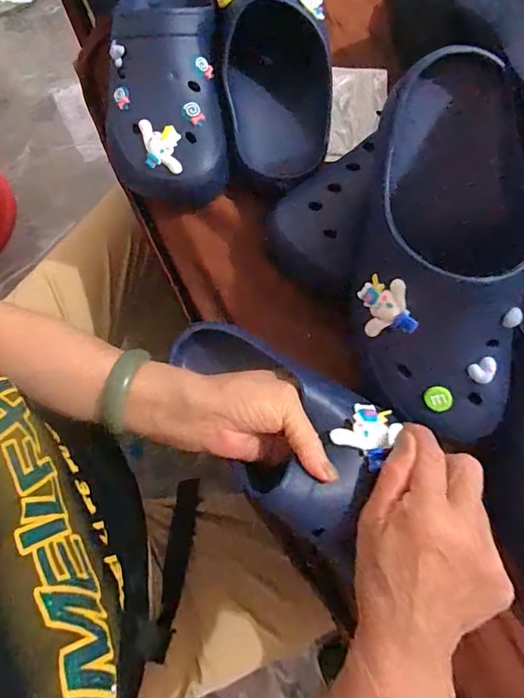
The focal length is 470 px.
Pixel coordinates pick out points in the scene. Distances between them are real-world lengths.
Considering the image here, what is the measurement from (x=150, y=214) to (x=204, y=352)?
0.474ft

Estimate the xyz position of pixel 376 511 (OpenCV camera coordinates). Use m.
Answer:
(0.066, 0.090, 0.342)

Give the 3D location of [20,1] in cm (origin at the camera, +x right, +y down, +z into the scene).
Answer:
(-66.4, -95.9, 102.7)

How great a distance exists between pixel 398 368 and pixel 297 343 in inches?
3.39

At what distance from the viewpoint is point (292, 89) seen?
0.442m

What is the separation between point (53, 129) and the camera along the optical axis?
1019mm

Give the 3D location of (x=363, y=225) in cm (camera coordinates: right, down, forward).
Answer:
(8.1, -10.8, 38.9)

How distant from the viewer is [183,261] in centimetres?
45.0

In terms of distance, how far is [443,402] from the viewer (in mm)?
390

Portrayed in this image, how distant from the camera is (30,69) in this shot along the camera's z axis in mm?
1041

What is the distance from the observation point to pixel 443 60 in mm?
315

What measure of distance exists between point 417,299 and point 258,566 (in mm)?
325

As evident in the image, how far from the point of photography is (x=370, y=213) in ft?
1.258

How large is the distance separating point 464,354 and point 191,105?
0.986 feet

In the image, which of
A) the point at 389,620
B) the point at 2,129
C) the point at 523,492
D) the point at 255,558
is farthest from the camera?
the point at 2,129

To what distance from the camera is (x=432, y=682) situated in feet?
1.078

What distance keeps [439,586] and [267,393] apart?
139 millimetres

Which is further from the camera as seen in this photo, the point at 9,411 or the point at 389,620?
the point at 389,620

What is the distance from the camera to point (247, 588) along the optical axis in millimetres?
538

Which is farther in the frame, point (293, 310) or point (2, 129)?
point (2, 129)

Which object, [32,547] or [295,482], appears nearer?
[32,547]

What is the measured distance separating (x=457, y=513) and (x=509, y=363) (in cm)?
11.7

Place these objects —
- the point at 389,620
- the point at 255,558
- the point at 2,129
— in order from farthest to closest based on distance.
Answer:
the point at 2,129 > the point at 255,558 > the point at 389,620
